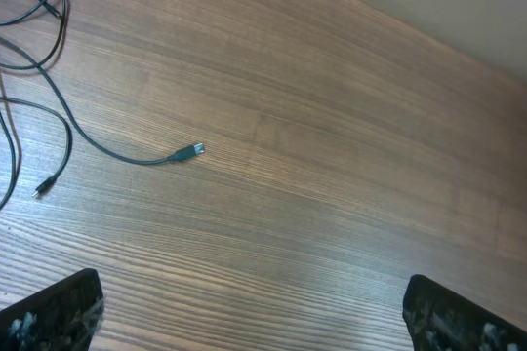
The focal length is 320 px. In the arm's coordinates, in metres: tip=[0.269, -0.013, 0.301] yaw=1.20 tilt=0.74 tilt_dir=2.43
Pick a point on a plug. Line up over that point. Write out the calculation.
Plug: pixel (192, 151)
Spot straight below the gripper: (180, 258)
Gap right in the picture ≈ 0.005 m
Gap up in the picture ≈ 0.136 m
Picture right, in the arm's axes = (cos(yaw), sin(yaw)) = (cos(1.20), sin(1.20)) = (0.362, 0.932)
Picture up, in the arm's axes = (-sin(yaw), cos(yaw)) = (-0.932, 0.362)
Move = gap right × picture right + gap up × picture up = 0.005 × (0.362, 0.932) + 0.136 × (-0.932, 0.362) = (-0.125, 0.054) m
Goal = tip + move = (0.269, -0.013) + (-0.125, 0.054) = (0.144, 0.041) m
Distance to move = √((-0.125)² + 0.054²) = 0.136 m
Lined up before moving (within 0.02 m)? 0.136 ≥ 0.02, so no
